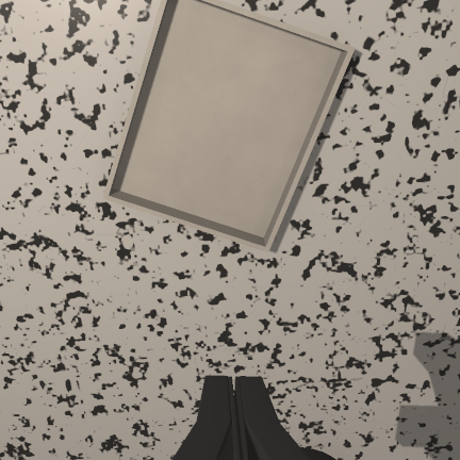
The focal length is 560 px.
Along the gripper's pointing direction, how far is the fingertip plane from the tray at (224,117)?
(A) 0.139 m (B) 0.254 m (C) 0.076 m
B
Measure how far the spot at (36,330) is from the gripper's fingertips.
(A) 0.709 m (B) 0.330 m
B
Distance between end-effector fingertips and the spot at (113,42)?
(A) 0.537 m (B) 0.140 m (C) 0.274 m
C
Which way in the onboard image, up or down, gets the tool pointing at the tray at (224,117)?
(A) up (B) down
A
